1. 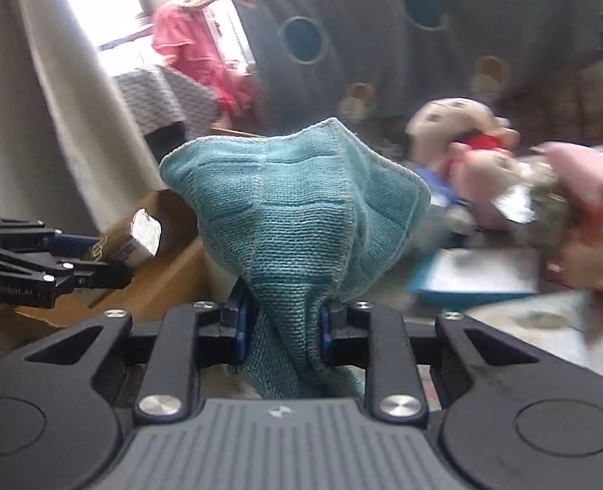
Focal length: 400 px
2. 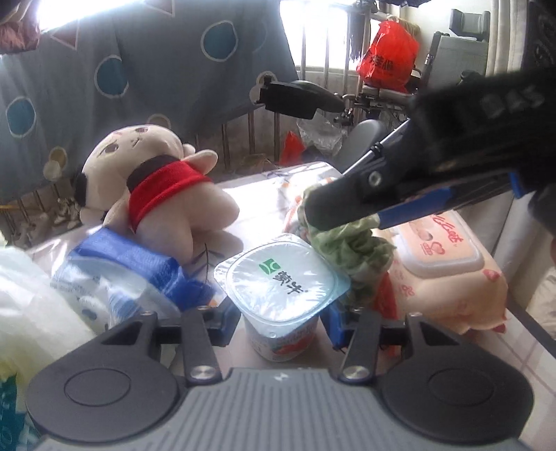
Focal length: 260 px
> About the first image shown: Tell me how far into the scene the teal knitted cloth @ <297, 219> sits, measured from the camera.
0.12 meters from the camera.
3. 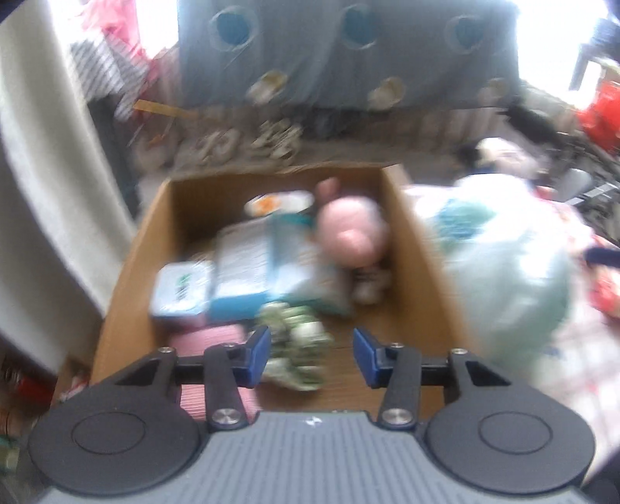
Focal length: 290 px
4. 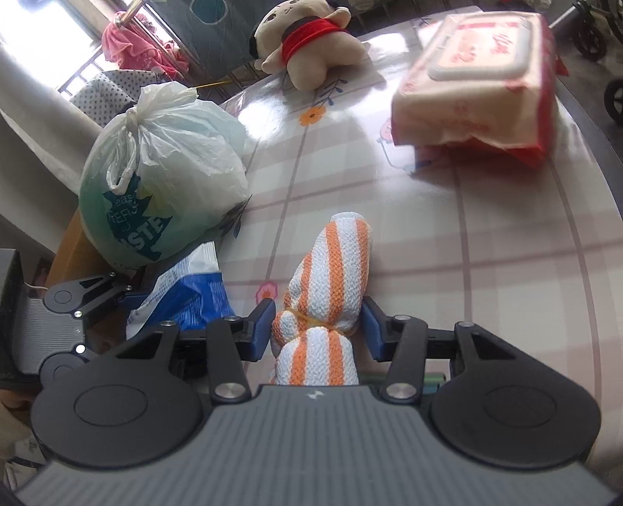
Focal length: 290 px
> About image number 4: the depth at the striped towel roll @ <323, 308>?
Roughly 0.12 meters from the viewpoint.
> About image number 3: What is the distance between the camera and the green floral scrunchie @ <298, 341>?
Roughly 0.25 meters.
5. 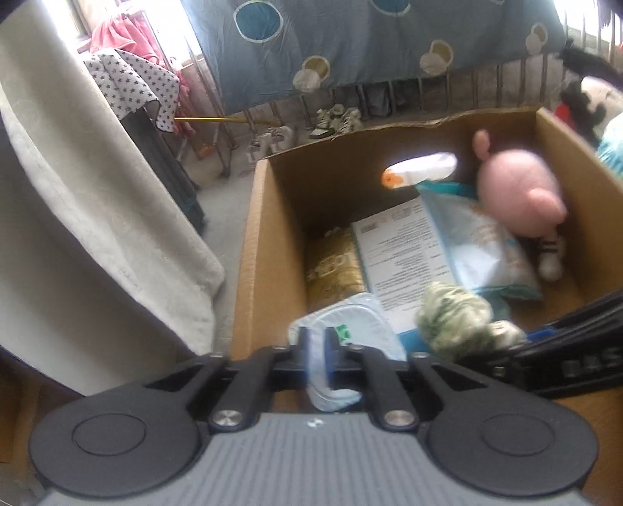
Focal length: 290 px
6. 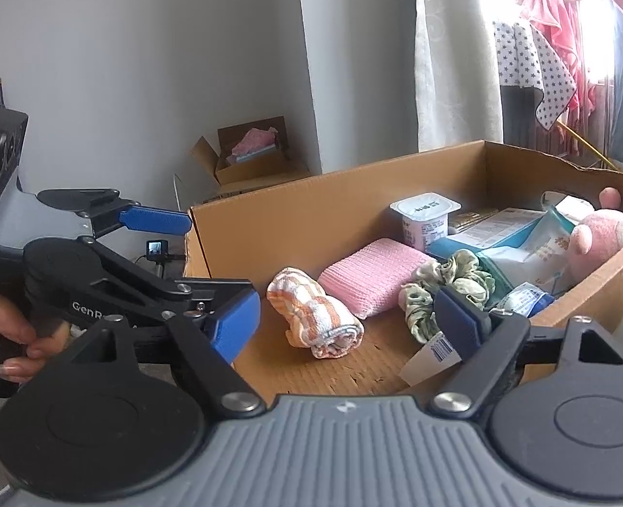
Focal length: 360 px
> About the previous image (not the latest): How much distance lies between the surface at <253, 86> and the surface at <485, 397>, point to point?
~1.50 meters
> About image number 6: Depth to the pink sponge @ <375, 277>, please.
About 0.35 meters from the camera.
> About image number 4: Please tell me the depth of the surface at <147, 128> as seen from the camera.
It's 0.23 meters away.
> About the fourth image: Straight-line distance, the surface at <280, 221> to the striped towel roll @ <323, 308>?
About 0.15 meters.
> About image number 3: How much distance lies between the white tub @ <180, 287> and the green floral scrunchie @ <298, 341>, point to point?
Straight line: 0.13 meters.
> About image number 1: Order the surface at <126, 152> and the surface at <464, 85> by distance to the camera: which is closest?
Closer: the surface at <126, 152>
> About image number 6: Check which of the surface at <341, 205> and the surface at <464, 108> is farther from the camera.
It would be the surface at <464, 108>.
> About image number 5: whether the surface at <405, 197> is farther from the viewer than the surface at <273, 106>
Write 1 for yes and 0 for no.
0
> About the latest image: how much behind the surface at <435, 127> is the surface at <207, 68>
0.15 meters.
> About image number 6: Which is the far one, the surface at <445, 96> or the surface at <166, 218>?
I think the surface at <445, 96>.
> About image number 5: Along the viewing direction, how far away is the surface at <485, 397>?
Approximately 0.06 meters.
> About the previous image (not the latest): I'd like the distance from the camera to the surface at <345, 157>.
Estimated at 0.26 meters.
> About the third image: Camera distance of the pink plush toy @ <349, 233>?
About 0.29 meters from the camera.
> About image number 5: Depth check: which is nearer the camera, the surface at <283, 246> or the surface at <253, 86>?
That would be the surface at <283, 246>.
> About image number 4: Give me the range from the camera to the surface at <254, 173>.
Around 0.31 meters.
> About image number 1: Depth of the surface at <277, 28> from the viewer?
Approximately 1.68 meters.
